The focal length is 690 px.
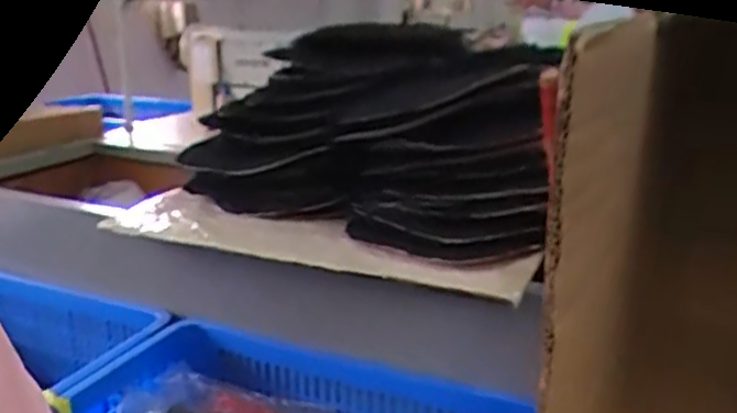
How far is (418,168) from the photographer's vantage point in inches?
34.66

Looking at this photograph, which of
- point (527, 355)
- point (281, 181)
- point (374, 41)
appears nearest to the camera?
point (527, 355)

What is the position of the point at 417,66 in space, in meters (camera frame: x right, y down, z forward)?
(0.064, -0.183, 0.898)

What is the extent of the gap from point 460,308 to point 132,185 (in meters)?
0.841

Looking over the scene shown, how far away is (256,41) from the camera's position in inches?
61.83

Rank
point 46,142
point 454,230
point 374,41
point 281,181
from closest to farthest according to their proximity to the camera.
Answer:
point 454,230 < point 374,41 < point 281,181 < point 46,142

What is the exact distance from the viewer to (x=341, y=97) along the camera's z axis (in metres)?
0.896

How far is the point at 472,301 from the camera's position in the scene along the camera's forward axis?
0.762 meters

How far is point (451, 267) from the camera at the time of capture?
80.2 centimetres

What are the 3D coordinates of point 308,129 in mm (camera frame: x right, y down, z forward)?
(-83, -107, 952)

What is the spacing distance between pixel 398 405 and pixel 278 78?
1.587 feet

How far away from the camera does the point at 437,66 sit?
0.900 m

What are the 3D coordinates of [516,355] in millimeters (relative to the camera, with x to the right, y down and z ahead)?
(163, 165, 762)

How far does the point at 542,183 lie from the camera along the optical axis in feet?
2.605

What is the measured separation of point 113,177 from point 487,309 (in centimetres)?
94.0

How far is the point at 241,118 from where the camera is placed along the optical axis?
3.434 ft

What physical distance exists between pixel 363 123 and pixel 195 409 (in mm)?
449

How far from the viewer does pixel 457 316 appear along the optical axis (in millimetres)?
790

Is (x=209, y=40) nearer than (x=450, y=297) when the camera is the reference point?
No

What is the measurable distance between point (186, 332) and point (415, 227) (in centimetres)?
37.9

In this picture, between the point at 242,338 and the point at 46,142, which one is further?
the point at 46,142

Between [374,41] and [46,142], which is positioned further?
[46,142]
